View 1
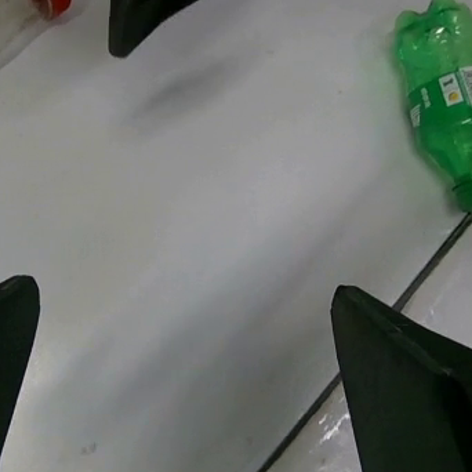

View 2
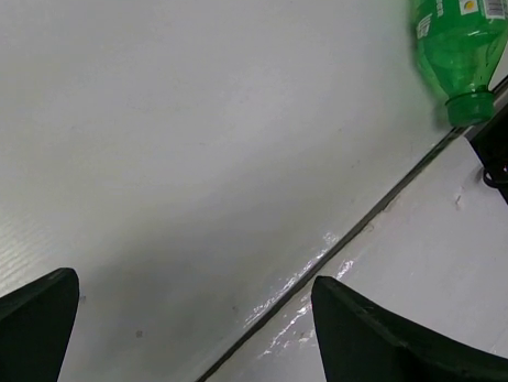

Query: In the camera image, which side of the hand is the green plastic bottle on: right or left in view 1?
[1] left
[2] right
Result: 2
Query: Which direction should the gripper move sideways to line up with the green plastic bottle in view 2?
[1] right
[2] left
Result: 1
